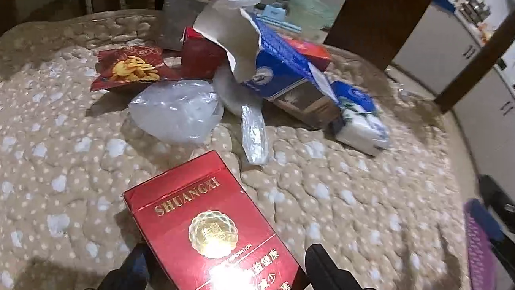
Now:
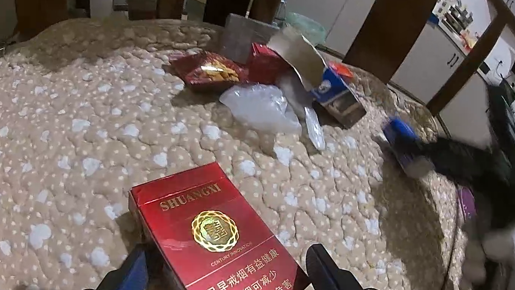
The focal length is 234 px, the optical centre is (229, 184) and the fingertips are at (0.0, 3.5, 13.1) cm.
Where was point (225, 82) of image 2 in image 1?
[139, 82]
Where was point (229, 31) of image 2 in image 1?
[167, 16]
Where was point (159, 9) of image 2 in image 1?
[93, 2]
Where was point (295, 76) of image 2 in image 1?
[228, 64]
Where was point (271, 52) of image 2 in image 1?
[199, 36]
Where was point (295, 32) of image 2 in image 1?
[233, 7]
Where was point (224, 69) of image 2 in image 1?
[138, 67]
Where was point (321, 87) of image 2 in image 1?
[256, 77]
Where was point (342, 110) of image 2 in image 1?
[304, 106]
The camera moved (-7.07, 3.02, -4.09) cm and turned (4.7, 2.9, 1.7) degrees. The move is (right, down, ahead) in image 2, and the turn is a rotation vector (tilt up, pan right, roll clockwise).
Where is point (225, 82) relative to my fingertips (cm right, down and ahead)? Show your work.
Same point in image 1: (139, 82)
Lens distortion: too large to triangulate
Estimated depth ~ 19.0 cm
Right of the camera ~ -0.3 cm
Down from the camera ~ -8.8 cm
Offset = (right, down, depth) - fingertips = (-0.3, -8.8, 19.0) - (0.0, 3.5, 13.1) = (-0.3, -12.3, 5.9) cm
Between the fingers? no
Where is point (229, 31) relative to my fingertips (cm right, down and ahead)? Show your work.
Same point in image 1: (167, 16)
Lens distortion: too large to triangulate
Estimated depth ~ 21.6 cm
Right of the camera ~ -0.1 cm
Down from the camera ~ -16.6 cm
Offset = (right, down, depth) - fingertips = (-0.1, -16.6, 21.6) - (0.0, 3.5, 13.1) = (-0.1, -20.1, 8.5) cm
Between the fingers? no
